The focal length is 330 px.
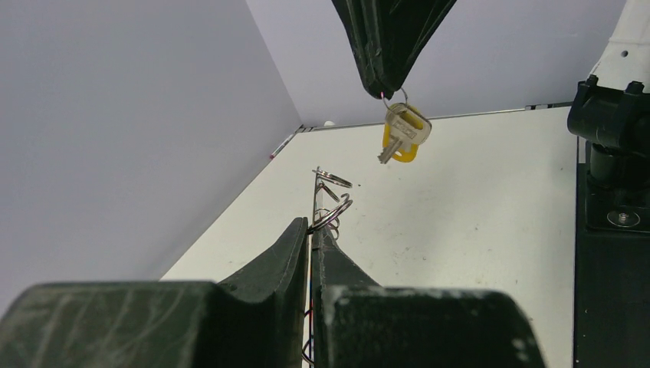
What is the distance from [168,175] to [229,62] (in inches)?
13.52

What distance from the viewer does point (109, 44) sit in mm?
642

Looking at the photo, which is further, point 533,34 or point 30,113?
point 533,34

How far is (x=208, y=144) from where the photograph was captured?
0.84 metres

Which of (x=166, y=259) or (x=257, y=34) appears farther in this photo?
(x=257, y=34)

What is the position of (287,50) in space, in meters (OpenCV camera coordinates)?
(-0.101, -0.396, 0.950)

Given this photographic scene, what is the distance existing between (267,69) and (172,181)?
0.44 meters

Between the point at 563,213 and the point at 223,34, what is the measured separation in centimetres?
83.2

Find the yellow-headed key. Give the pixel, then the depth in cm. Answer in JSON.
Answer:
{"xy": [405, 134], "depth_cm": 18.0}

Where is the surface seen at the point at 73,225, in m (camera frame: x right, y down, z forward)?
(-0.465, 0.070, 0.610)

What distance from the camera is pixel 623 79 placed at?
362mm

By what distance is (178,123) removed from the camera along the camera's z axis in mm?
767

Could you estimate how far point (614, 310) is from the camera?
1.110 ft

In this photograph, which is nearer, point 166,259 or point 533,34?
point 533,34

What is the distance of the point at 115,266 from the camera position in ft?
2.21

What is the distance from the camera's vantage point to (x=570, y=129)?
421mm

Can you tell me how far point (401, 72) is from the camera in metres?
0.16

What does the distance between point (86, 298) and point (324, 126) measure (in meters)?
1.02
